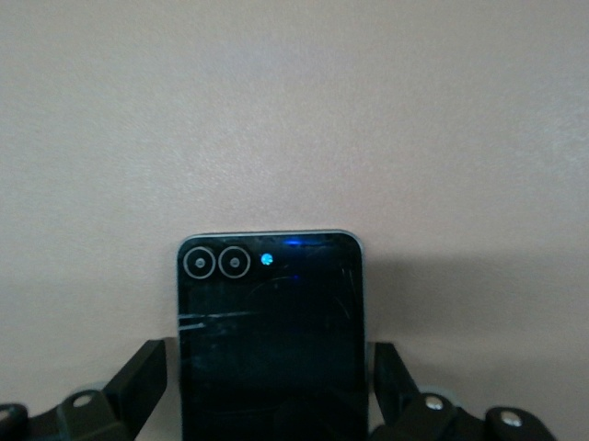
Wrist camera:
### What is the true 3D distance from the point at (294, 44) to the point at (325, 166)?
I'd say 5.3 cm.

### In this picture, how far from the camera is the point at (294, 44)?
About 14.9 cm.

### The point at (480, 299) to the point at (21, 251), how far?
The distance is about 19.6 cm.

